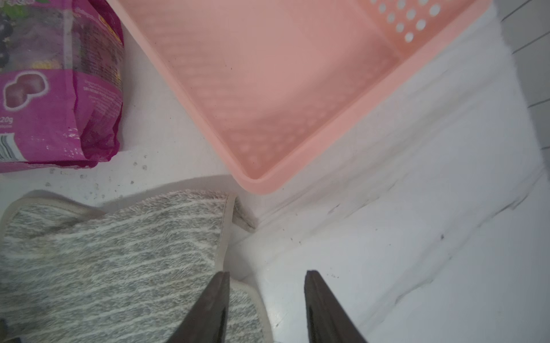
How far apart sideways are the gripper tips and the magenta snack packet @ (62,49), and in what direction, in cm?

About 17.3 centimetres to the left, I think.

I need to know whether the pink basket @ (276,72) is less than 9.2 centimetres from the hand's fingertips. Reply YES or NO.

NO

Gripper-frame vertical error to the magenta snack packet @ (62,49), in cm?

Shift 10.2 centimetres up.

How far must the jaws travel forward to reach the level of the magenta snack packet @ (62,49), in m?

I'd say 0.120 metres.

